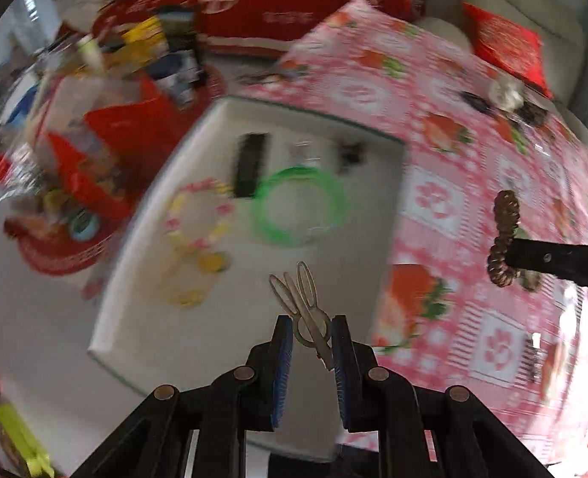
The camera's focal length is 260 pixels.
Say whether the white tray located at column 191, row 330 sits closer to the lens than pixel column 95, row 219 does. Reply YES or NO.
YES
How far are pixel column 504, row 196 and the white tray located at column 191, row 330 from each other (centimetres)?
~25.2cm
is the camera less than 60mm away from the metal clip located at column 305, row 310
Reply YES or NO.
NO
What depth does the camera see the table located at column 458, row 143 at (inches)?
Estimated at 11.2in.
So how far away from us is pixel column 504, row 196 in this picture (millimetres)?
It's about 130mm away.
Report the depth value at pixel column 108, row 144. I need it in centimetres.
I'd estimate 36.0cm.
